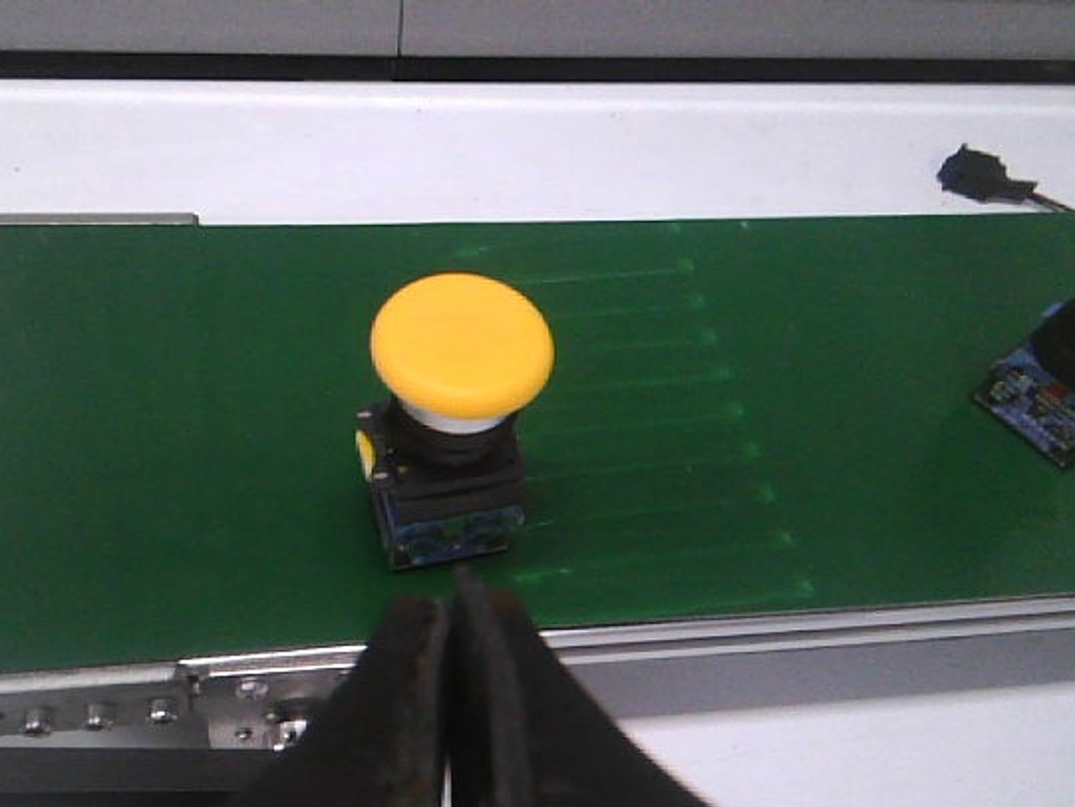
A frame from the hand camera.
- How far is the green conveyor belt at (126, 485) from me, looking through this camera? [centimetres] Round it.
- 26 cm
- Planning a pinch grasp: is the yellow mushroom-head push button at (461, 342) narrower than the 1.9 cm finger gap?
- No
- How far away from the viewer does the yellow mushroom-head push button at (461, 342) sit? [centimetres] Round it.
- 21 cm
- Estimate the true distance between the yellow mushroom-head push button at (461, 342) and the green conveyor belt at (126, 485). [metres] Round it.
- 0.11 m
